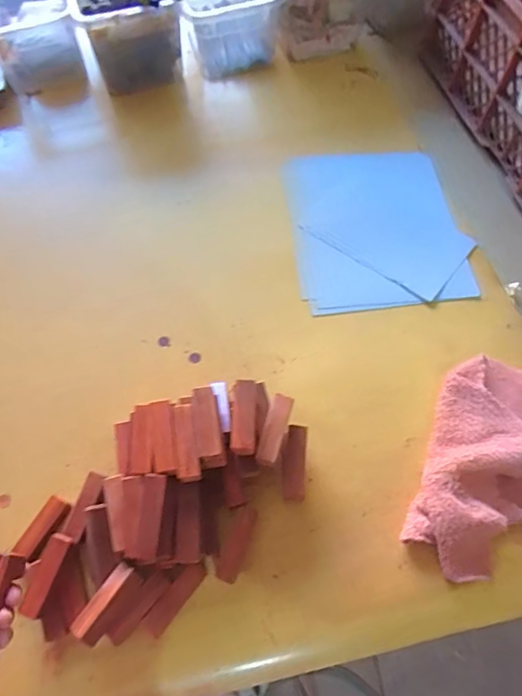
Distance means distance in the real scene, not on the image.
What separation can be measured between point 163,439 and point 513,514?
385 millimetres

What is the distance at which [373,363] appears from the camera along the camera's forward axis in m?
0.621

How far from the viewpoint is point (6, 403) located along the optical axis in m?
0.574

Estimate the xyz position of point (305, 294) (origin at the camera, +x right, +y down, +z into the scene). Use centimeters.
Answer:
(6.0, -7.5, 65.9)

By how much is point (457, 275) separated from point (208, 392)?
406mm

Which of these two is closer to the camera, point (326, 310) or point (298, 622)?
point (298, 622)

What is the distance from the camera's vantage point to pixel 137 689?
46.8cm

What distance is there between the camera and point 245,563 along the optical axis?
51.3cm

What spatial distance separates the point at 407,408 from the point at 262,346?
197 millimetres

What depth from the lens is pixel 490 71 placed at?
744 mm

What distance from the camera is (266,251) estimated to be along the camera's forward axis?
67.1cm

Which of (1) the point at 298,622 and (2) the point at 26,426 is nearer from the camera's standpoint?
(1) the point at 298,622

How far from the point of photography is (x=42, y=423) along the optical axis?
0.570 m

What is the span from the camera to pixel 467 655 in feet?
3.655

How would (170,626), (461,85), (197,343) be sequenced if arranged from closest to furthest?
1. (170,626)
2. (197,343)
3. (461,85)

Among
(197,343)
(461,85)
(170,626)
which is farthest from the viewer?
(461,85)

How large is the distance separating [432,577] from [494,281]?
401mm

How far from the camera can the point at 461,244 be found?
0.703 metres

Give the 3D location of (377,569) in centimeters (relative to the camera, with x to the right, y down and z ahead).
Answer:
(12.2, 23.7, 51.4)

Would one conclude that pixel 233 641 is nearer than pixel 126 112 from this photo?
Yes

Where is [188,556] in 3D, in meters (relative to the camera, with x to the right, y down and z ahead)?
(-0.074, 0.207, 0.461)

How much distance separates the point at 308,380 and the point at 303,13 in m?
0.623

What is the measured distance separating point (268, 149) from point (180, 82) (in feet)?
0.744
